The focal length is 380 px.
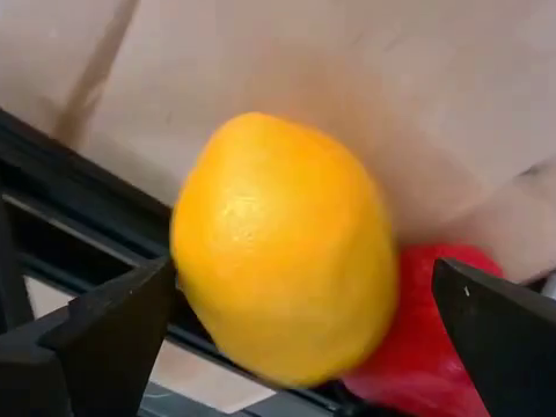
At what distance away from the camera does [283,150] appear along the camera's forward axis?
108 millimetres

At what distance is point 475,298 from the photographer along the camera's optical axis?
87 mm

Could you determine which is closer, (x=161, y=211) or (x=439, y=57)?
(x=439, y=57)

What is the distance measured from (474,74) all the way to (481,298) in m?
0.07

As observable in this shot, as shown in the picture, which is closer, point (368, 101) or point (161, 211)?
point (368, 101)

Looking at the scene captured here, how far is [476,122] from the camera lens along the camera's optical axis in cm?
12.7

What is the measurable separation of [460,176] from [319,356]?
0.283ft

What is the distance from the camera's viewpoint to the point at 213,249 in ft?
0.33

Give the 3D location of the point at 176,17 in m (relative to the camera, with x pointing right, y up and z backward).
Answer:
(-0.032, 0.060, -0.118)

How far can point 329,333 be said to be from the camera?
10.5 centimetres

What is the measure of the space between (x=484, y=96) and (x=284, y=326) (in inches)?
3.76

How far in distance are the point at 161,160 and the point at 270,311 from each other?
0.09 m

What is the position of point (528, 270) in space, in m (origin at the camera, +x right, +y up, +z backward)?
(0.113, -0.028, -0.169)

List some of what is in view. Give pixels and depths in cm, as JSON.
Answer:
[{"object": "red pepper", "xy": [423, 341], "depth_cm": 12.7}, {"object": "orange citrus", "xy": [283, 250], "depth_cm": 9.8}]

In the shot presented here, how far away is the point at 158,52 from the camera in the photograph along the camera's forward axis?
12.6cm

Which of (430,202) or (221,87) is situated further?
(430,202)

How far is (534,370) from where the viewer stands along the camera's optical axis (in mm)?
71

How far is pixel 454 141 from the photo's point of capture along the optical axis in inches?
5.22
